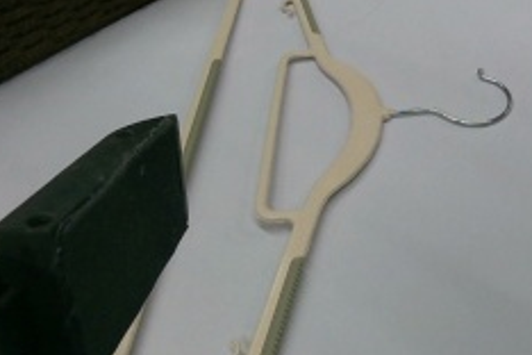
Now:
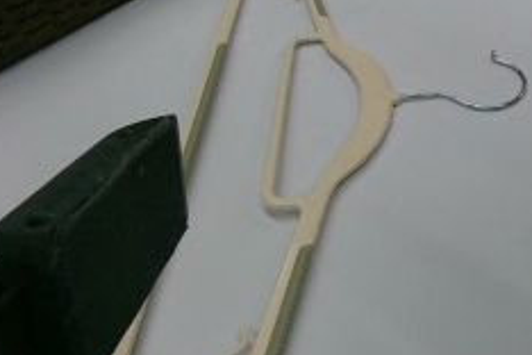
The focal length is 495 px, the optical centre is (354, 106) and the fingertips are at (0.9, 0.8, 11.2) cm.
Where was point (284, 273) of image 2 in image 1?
[276, 284]
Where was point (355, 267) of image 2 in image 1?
[346, 278]
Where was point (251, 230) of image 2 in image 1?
[244, 243]
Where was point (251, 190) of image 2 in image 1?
[244, 203]
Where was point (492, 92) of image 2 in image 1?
[478, 108]
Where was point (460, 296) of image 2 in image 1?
[450, 304]
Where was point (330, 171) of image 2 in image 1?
[322, 185]
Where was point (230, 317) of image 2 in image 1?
[224, 327]
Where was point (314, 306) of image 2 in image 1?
[306, 316]
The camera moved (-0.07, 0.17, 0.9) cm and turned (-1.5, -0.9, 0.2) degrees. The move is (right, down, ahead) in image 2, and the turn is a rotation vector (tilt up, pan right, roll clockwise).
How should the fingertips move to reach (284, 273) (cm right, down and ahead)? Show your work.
In image 1: (276, 284)
Lens distortion: small
Corrected for the turn = (276, 284) rotated by (1.5, 0.9, -0.2) degrees = (285, 269)
Parallax in y = 269 - 273 = -4 px, too small to triangulate
Estimated depth ≈ 21.9 cm
Right of the camera = (x - centre x) * depth / focal length = (284 - 354) * 21.9 / 495 = -3.1 cm
Down from the camera = (y - centre y) * depth / focal length = (273 - 106) * 21.9 / 495 = 7.4 cm
Offset = (right, down, depth) - fingertips = (-3.1, 7.4, 21.9) - (0.9, 0.8, 11.2) = (-4.0, 6.6, 10.7) cm
Between the fingers? no
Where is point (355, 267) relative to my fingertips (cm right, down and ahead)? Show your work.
In image 1: (346, 278)
Lens distortion: small
Corrected for the turn = (346, 278) rotated by (1.5, 0.9, -0.2) degrees = (354, 264)
Parallax in y = 264 - 267 = -3 px, too small to triangulate
Estimated depth ≈ 22.2 cm
Right of the camera = (x - centre x) * depth / focal length = (355 - 354) * 22.2 / 495 = 0.0 cm
Down from the camera = (y - centre y) * depth / focal length = (267 - 106) * 22.2 / 495 = 7.2 cm
Offset = (right, down, depth) - fingertips = (0.0, 7.2, 22.2) - (0.9, 0.8, 11.2) = (-0.9, 6.4, 11.0) cm
Between the fingers? no
